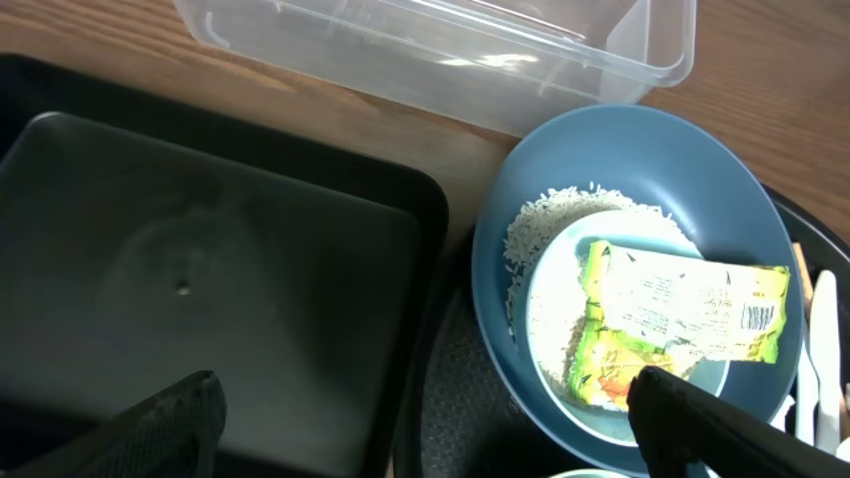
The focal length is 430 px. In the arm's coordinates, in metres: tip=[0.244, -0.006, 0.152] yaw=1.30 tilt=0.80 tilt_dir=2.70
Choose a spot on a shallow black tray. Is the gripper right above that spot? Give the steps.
Shallow black tray: at (43, 88)
Going straight down, the gripper lands at: (375, 390)
Offset right in the picture ≈ -0.204 m
Offset up in the picture ≈ 0.164 m
Picture right, in the arm's axes = (cos(yaw), sin(yaw)) = (cos(1.30), sin(1.30)) = (0.267, 0.964)
Picture up, in the arm's axes = (-sin(yaw), cos(yaw)) = (-0.964, 0.267)
Move = offset right · picture right + offset up · picture up = -0.204 · (0.267, 0.964) + 0.164 · (-0.964, 0.267) = (-0.213, -0.153) m
Goal = tip + move = (0.244, -0.006) + (-0.213, -0.153) = (0.031, -0.159) m
Distance to move = √((-0.213)² + (-0.153)²) = 0.262 m
Lined up (within 0.02 m)? 0.262 ≥ 0.02, so no
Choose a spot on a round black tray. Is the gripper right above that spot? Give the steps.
Round black tray: at (468, 437)
Going straight down, the gripper lands at: (375, 390)
Offset right in the picture ≈ 0.053 m
Offset up in the picture ≈ -0.025 m
Picture right, in the arm's axes = (cos(yaw), sin(yaw)) = (cos(1.30), sin(1.30)) = (0.267, 0.964)
Picture up, in the arm's axes = (-sin(yaw), cos(yaw)) = (-0.964, 0.267)
Move = offset right · picture right + offset up · picture up = 0.053 · (0.267, 0.964) + (-0.025) · (-0.964, 0.267) = (0.038, 0.044) m
Goal = tip + move = (0.244, -0.006) + (0.038, 0.044) = (0.282, 0.038) m
Distance to move = √(0.038² + 0.044²) = 0.058 m
Lined up (within 0.02 m)? 0.058 ≥ 0.02, so no
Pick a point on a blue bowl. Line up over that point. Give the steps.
Blue bowl: at (630, 148)
Going straight down, the gripper lands at: (375, 390)
Offset right in the picture ≈ 0.149 m
Offset up in the picture ≈ 0.146 m
Picture right, in the arm's axes = (cos(yaw), sin(yaw)) = (cos(1.30), sin(1.30)) = (0.267, 0.964)
Picture up, in the arm's axes = (-sin(yaw), cos(yaw)) = (-0.964, 0.267)
Move = offset right · picture right + offset up · picture up = 0.149 · (0.267, 0.964) + 0.146 · (-0.964, 0.267) = (-0.101, 0.183) m
Goal = tip + move = (0.244, -0.006) + (-0.101, 0.183) = (0.143, 0.177) m
Distance to move = √((-0.101)² + 0.183²) = 0.209 m
Already lined up (within 0.02 m)? 0.209 ≥ 0.02, so no
